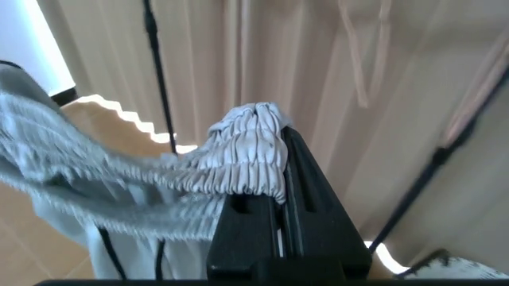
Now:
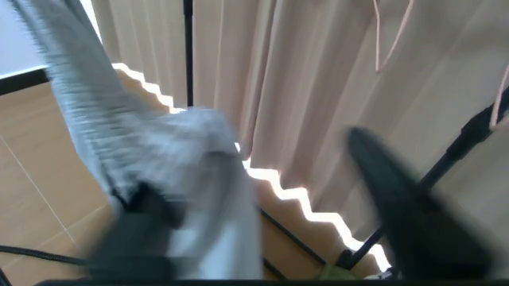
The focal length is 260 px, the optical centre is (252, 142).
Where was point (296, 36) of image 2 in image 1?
[267, 51]
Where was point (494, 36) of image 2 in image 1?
[454, 35]
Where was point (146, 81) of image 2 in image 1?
[123, 110]
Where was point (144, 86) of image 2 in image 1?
[121, 115]
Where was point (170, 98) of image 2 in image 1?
[150, 124]
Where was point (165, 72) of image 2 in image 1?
[141, 99]
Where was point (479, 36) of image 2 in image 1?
[441, 36]
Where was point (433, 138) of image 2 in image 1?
[414, 134]
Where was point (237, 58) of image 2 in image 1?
[211, 79]
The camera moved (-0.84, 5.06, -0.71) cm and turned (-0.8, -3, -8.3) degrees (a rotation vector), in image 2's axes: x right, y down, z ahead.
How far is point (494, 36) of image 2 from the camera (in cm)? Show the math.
Same point in image 1: (454, 35)
Lens distortion: small
Without the rotation = (454, 35) rotated by (0.8, 3, 8.3) degrees = (492, 59)
Disparity in y = 59 - 36 = 23 px
Pixels from centre = 59 - 142 = -83 px
Depth = (focal length * move down - pixels from centre * move ahead) / disparity = (260 * 5.06 - (-83) * (-0.71)) / 23 = (1315.6 - 58.93) / 23 = 1256.67 / 23 = 54.6 cm
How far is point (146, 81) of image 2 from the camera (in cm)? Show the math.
Same point in image 1: (123, 110)
Lens distortion: small
Without the rotation = (123, 110) rotated by (0.8, 3, 8.3) degrees = (145, 90)
Disparity in y = 90 - 81 = 9 px, too small to triangulate
Depth by eye ≈ 139.8 cm
